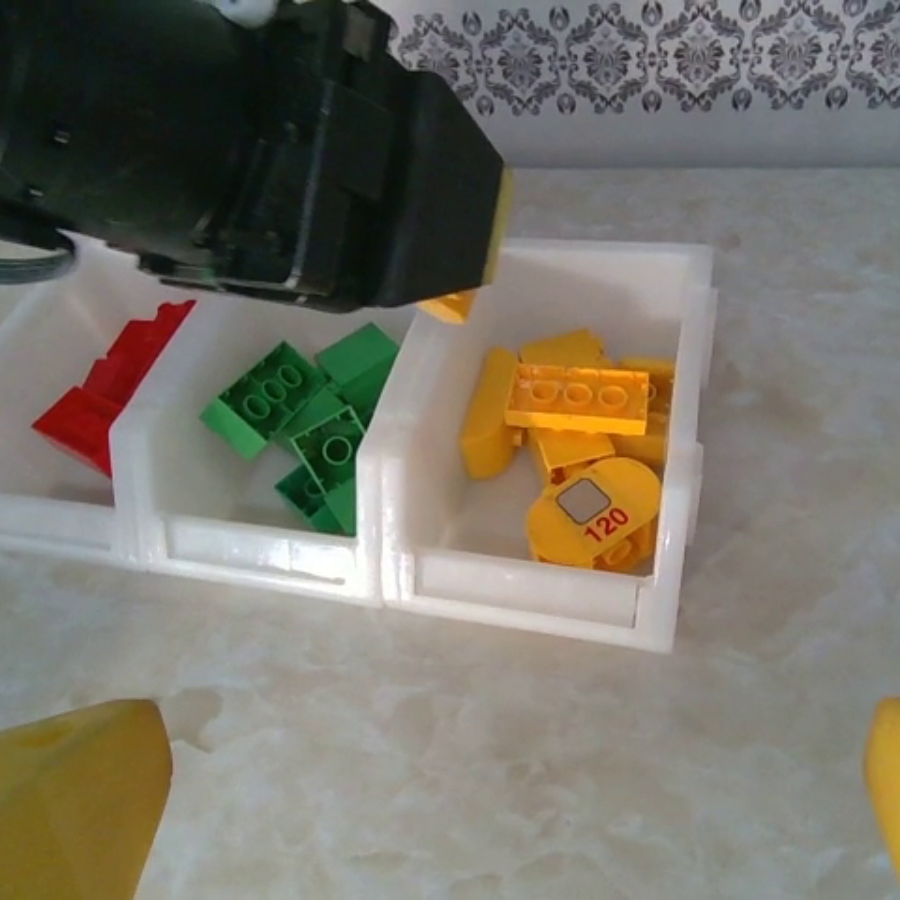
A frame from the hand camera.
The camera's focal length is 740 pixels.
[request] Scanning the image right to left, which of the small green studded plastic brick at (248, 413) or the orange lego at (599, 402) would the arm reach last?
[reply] The small green studded plastic brick.
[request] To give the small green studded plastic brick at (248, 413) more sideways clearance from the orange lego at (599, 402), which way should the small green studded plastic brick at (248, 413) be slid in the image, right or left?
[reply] Left.
